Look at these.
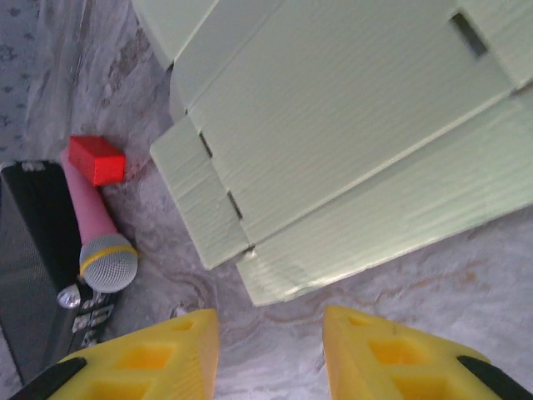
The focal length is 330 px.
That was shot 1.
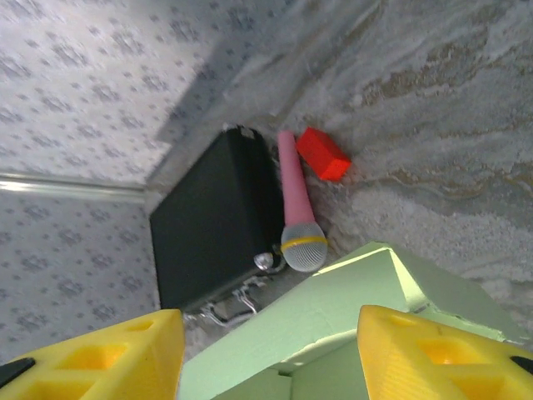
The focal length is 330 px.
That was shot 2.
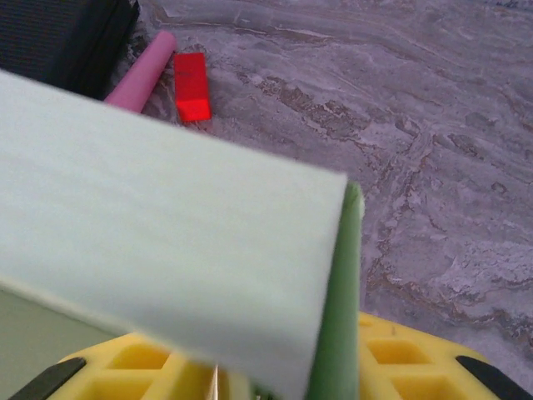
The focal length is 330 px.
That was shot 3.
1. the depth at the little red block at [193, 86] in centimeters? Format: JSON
{"value_cm": 30.2}
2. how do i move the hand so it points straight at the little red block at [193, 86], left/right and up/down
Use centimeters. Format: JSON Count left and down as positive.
{"left_cm": 6.9, "down_cm": -3.9}
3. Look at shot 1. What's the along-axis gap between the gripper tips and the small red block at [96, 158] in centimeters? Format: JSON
{"value_cm": 22.1}
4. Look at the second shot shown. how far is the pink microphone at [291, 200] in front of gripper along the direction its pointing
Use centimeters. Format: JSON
{"value_cm": 27.4}
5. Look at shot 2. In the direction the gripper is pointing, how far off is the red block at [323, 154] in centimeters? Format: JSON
{"value_cm": 27.1}
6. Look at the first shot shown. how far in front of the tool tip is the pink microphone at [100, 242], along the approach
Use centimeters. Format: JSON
{"value_cm": 19.2}
